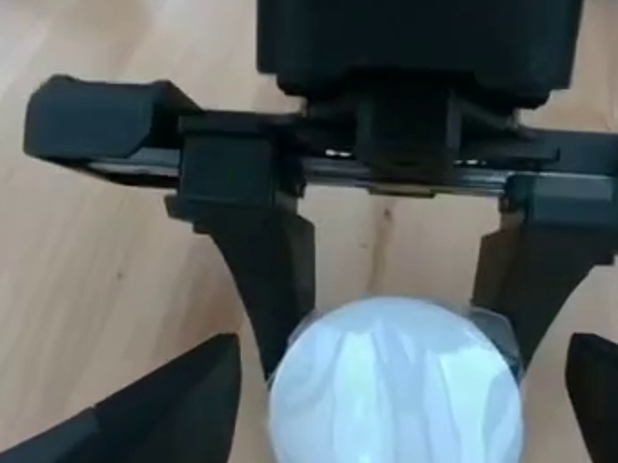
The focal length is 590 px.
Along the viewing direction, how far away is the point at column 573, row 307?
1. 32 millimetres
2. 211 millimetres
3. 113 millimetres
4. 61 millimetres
2.
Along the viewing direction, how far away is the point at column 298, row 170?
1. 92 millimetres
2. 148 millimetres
2.
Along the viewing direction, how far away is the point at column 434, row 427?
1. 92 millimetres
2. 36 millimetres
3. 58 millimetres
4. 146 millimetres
1.
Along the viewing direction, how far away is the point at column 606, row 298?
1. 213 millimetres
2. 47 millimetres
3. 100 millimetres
1.
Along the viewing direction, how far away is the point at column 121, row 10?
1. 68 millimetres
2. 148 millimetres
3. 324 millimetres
3.
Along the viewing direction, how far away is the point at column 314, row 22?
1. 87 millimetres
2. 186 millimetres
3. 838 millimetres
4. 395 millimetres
1.
